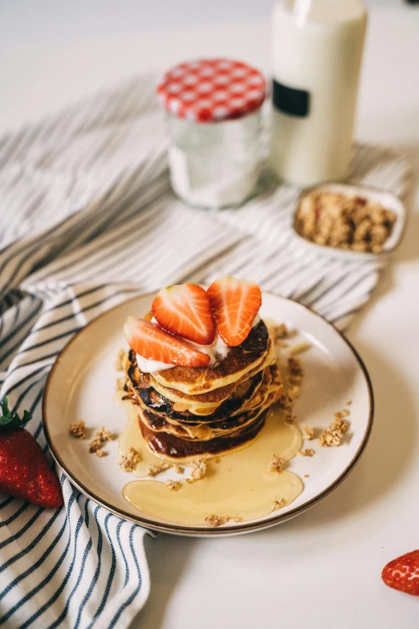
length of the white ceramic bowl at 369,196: 0.092m.
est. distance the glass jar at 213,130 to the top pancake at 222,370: 0.273m.
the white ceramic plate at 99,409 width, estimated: 0.216m.
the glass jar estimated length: 0.123m.
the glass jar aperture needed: 0.076m.
